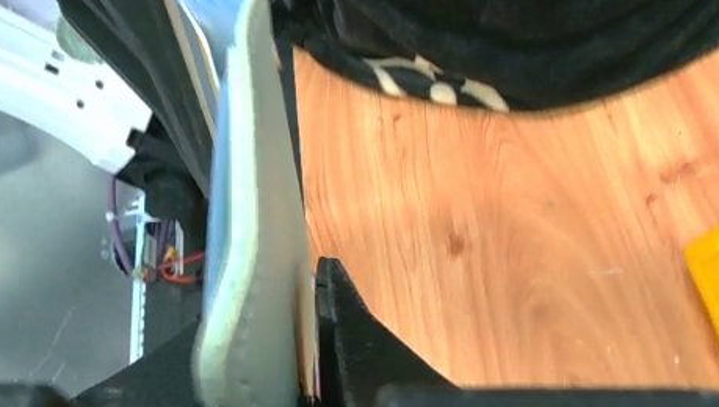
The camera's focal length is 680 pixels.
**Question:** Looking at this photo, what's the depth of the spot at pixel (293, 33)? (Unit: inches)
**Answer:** 24.6 in

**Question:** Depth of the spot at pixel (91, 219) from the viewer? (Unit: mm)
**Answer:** 597 mm

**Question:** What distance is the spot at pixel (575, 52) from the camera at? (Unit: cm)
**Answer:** 50.6 cm

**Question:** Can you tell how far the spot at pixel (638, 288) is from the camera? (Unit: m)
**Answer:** 0.463 m

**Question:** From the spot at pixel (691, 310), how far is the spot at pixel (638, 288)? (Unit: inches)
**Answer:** 1.3 in

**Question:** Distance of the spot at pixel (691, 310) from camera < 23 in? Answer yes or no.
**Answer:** yes

